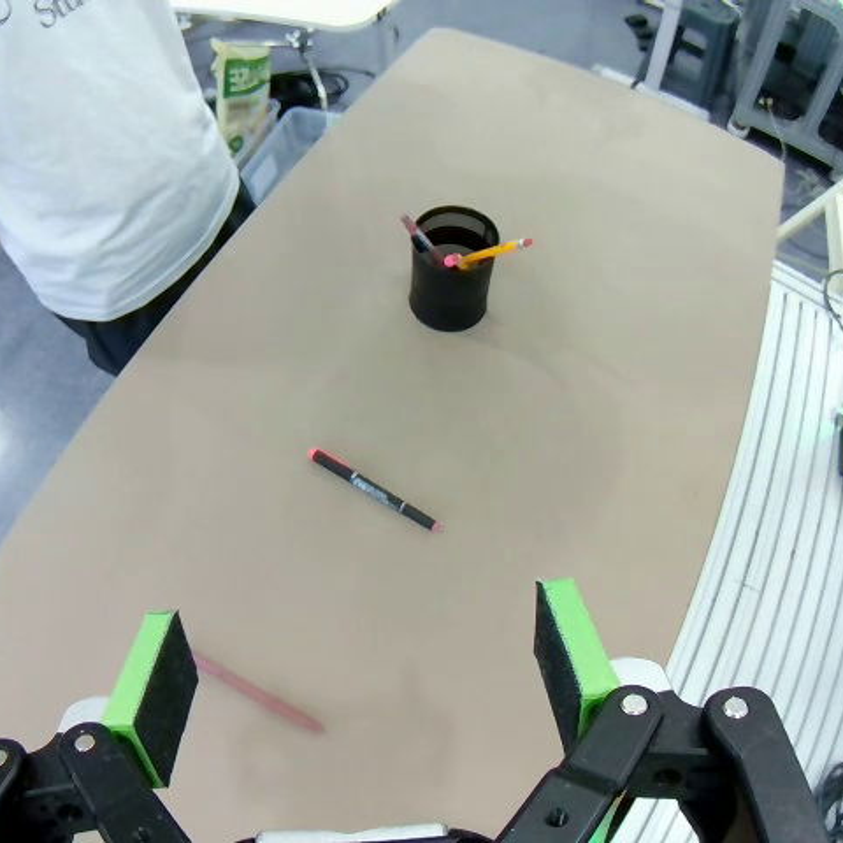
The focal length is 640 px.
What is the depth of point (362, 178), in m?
0.743
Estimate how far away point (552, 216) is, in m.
0.706
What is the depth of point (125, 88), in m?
0.614
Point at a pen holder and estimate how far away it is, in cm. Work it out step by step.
Position in the image: (448, 297)
Edges: (438, 330), (463, 207)
Size in pixels = sqrt((463 - 438)**2 + (330 - 207)**2) = 126 px
Actual size ~ 12.6 cm
Depth = focal length * actual size / size in pixels = 640 * 12.6 / 126 = 64.0 cm
